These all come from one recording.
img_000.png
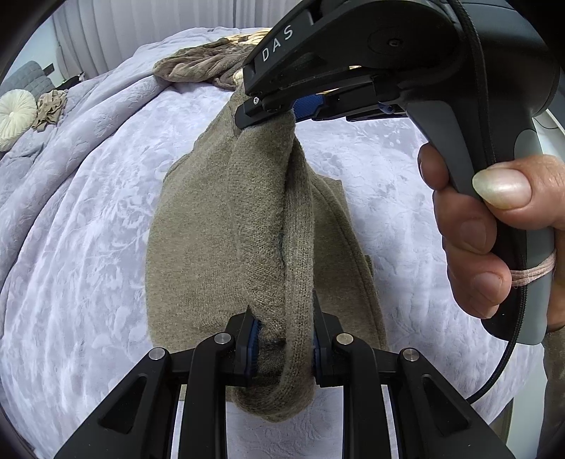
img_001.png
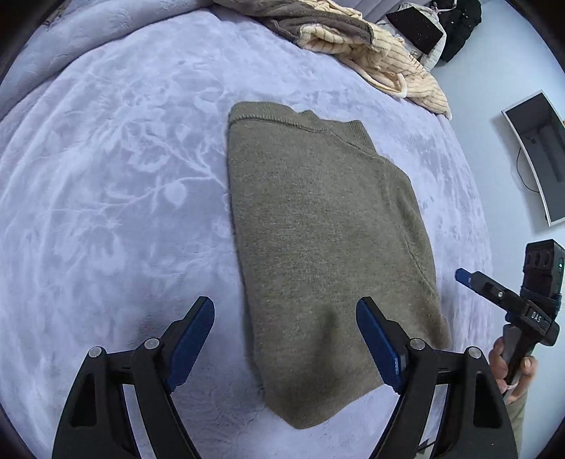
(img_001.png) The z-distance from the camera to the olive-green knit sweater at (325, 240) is 16.0 centimetres.
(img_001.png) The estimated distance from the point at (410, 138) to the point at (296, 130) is 28.5 centimetres.
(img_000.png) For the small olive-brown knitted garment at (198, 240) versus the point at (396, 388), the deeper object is the small olive-brown knitted garment at (198, 240).
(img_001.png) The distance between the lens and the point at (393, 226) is 19.9 centimetres.
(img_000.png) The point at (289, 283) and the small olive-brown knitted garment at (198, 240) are 8.9 centimetres apart.
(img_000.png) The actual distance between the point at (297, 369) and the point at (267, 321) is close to 2.5 centimetres.
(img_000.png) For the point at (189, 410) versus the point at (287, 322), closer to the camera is the point at (189, 410).
